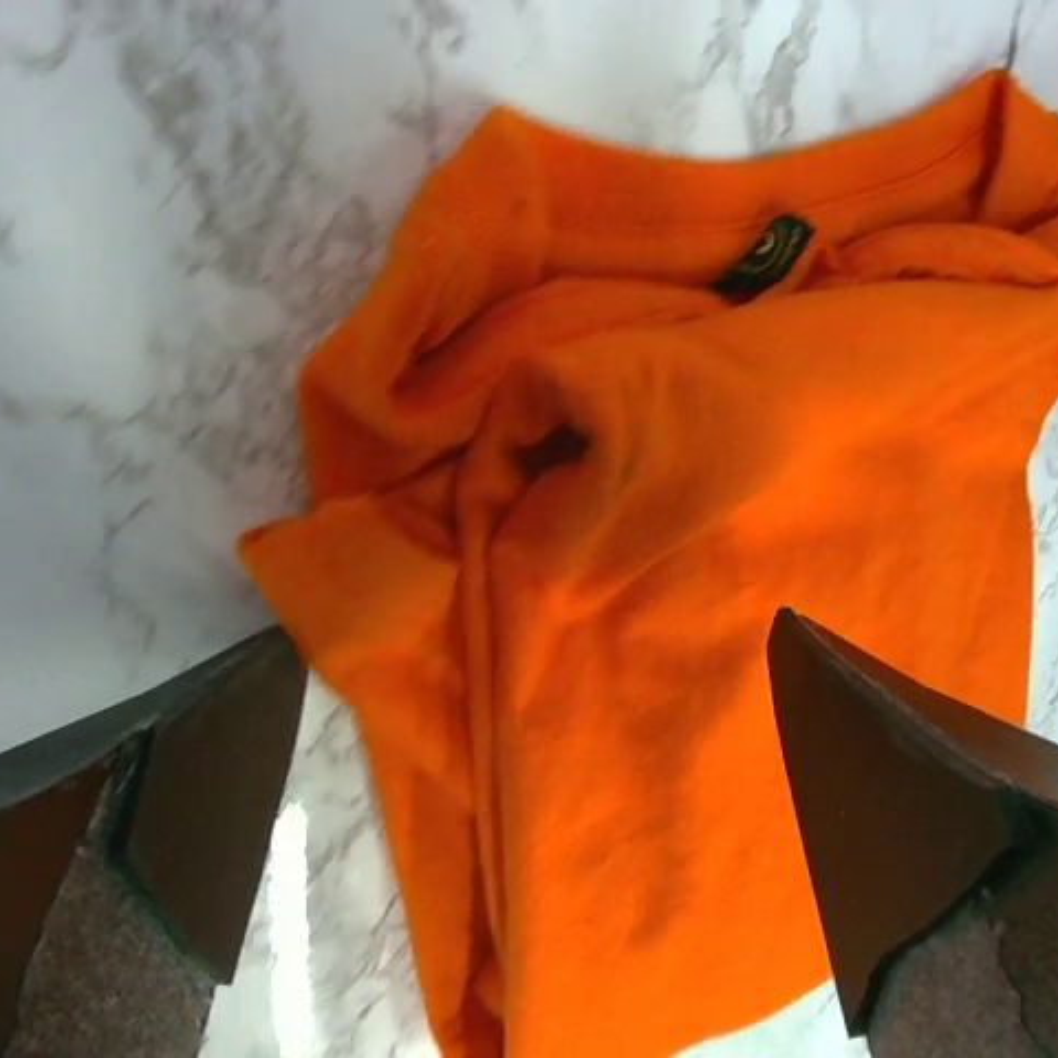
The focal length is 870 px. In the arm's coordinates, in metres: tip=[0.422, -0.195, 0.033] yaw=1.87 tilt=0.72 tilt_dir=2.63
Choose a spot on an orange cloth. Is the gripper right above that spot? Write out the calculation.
Orange cloth: at (583, 461)
Going straight down, the gripper lands at: (519, 632)
Error right in the image ~ 0.004 m
Error up in the image ~ 0.034 m
Image right, in the arm's axes = (cos(yaw), sin(yaw)) = (cos(1.87), sin(1.87)) = (-0.295, 0.956)
Image up, in the arm's axes = (-sin(yaw), cos(yaw)) = (-0.956, -0.295)
Move = error right * image right + error up * image up = 0.004 * (-0.295, 0.956) + 0.034 * (-0.956, -0.295) = (-0.034, -0.006) m
Target = tip + move = (0.422, -0.195) + (-0.034, -0.006) = (0.388, -0.201) m
Length of the move = sqrt((-0.034)**2 + (-0.006)**2) = 0.035 m
Lined up (within 0.02 m)? 0.035 >= 0.02, so no
